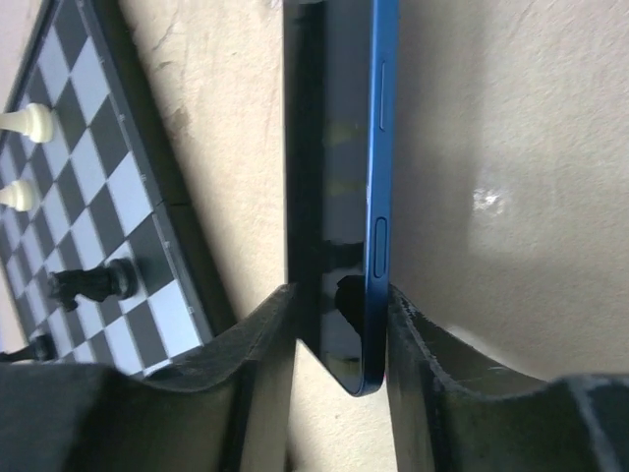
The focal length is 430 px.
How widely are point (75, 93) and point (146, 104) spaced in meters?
0.062

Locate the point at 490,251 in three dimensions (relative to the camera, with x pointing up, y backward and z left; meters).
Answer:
(-0.005, -0.129, -0.055)

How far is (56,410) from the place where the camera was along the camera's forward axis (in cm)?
3.3

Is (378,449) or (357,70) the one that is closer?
(357,70)

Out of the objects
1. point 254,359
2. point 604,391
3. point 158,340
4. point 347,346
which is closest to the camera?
point 604,391

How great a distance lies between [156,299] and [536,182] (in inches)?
7.60

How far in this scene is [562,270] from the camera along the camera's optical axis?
0.116 metres

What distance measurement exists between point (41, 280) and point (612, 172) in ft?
1.284

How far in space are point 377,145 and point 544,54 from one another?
0.052 m

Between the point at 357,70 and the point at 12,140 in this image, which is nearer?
the point at 357,70

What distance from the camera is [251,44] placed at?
183mm

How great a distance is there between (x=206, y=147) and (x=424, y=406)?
176mm

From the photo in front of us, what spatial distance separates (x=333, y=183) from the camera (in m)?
0.126

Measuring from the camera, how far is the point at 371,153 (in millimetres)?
115

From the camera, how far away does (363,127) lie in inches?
4.53

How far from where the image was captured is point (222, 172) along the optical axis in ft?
0.688

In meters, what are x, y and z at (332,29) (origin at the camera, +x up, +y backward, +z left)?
(0.059, -0.122, -0.005)

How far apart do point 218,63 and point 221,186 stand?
0.185 feet

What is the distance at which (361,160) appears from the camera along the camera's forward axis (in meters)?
0.117

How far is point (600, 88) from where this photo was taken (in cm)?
10.4

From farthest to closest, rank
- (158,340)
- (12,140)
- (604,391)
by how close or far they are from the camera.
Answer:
(12,140), (158,340), (604,391)

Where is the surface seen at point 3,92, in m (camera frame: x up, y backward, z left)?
(0.129, -0.403, 0.281)

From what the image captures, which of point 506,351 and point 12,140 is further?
point 12,140
